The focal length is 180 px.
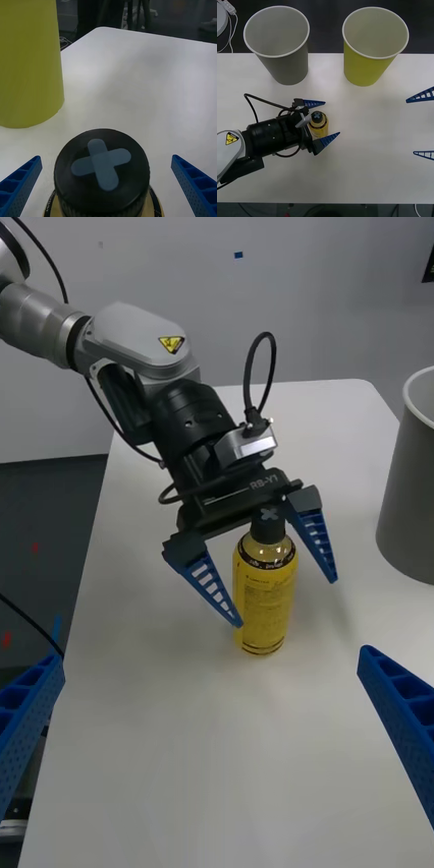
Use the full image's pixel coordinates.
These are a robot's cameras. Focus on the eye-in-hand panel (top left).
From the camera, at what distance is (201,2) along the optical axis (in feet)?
14.96

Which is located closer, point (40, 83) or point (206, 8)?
point (40, 83)

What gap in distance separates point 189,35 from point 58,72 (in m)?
3.12

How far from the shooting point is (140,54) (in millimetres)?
581

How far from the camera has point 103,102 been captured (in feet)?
1.30

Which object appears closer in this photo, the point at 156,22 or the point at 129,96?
the point at 129,96

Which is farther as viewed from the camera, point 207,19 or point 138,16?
point 207,19

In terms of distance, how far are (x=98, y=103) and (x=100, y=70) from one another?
0.484 ft

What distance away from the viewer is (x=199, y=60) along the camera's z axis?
0.56 m

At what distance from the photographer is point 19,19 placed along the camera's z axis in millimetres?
218

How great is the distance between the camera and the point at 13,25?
217 millimetres

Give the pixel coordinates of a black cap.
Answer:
(101, 177)

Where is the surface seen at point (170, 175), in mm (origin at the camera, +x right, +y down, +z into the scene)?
(94, 103, 268)

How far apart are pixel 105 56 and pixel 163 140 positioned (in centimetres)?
35.6

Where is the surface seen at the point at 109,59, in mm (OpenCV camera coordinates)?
(3, -151, 552)

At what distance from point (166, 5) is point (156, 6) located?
30.0cm

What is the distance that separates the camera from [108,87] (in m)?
0.44

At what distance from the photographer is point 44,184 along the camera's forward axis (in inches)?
10.03
